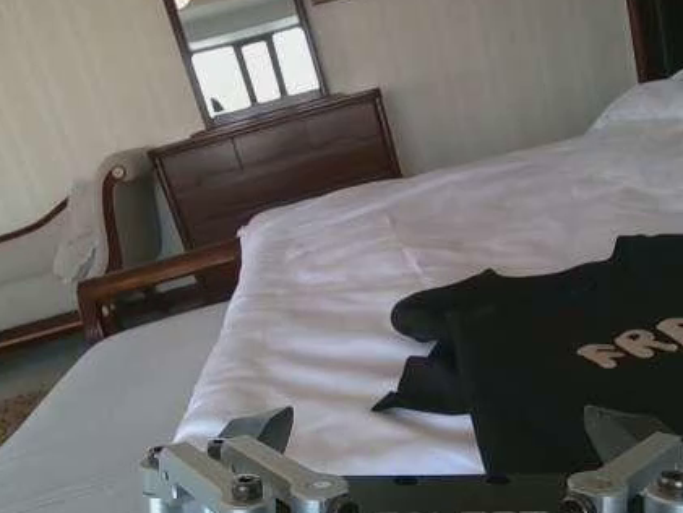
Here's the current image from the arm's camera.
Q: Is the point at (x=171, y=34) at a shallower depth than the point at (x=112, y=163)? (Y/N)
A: N
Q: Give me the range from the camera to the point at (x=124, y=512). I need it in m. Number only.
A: 0.84
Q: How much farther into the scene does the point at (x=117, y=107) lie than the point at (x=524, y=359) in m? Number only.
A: 3.09
